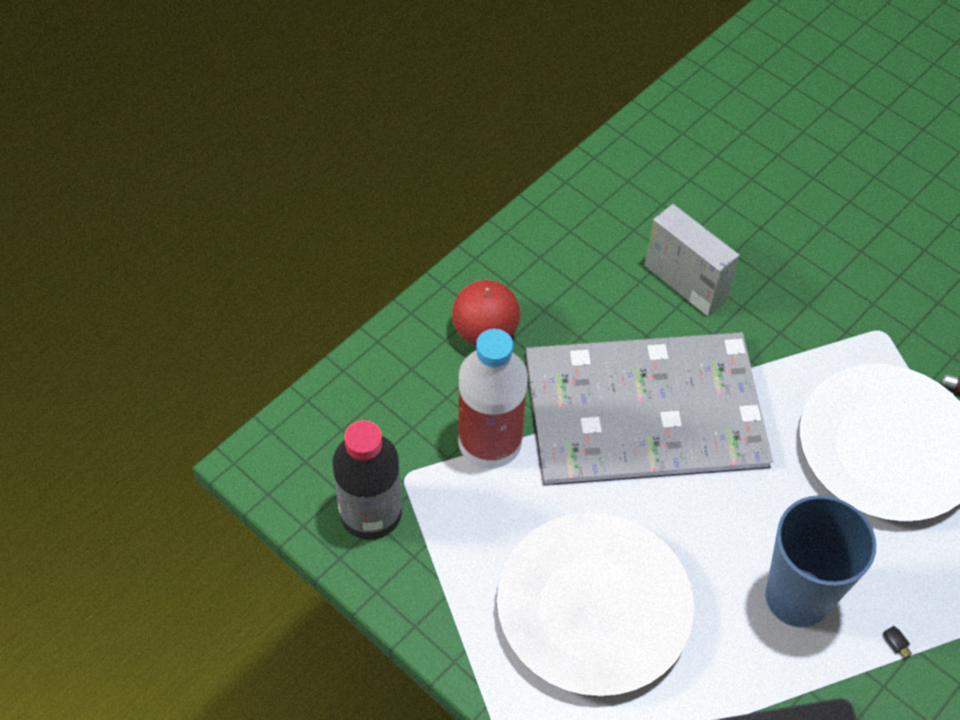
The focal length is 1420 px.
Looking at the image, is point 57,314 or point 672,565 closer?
point 672,565

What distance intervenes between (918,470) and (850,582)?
22.6 centimetres

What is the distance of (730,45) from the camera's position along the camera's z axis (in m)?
1.607

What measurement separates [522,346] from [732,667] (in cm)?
36.8

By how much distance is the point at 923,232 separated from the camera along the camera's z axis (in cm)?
146.4

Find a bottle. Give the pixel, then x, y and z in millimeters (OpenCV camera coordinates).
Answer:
[367, 482], at (-94, 102, 1180)

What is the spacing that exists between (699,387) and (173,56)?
5.675 feet

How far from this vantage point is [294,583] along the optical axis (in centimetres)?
214.8

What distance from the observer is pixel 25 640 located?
6.861 feet

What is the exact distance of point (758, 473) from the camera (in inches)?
51.35

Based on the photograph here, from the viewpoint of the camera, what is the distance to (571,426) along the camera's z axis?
1.315 metres

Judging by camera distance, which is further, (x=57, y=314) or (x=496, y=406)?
(x=57, y=314)

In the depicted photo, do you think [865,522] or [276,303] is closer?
[865,522]

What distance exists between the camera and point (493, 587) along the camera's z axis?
1.238 meters

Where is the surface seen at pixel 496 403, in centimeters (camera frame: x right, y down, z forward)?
(1.4, 3.7, 120.8)

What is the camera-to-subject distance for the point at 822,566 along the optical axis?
1229 millimetres

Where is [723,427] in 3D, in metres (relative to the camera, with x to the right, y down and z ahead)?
(0.226, 0.063, 1.317)

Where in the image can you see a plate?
(885, 441)

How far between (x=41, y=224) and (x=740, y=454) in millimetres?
1616
